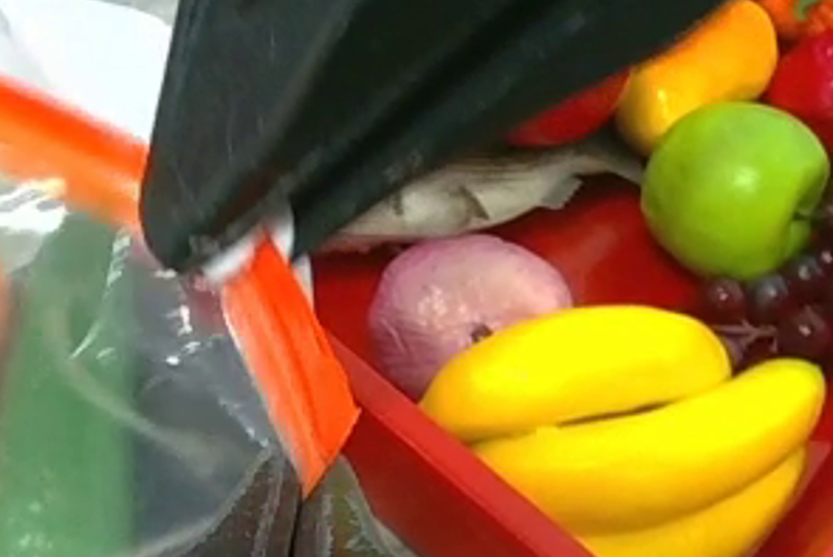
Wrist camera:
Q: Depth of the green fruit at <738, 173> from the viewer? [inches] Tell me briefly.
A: From the lens, the green fruit at <738, 173> is about 18.1 inches away.
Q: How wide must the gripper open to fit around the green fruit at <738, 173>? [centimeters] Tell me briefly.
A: Side to side, the width of the green fruit at <738, 173> is about 7.0 centimeters.
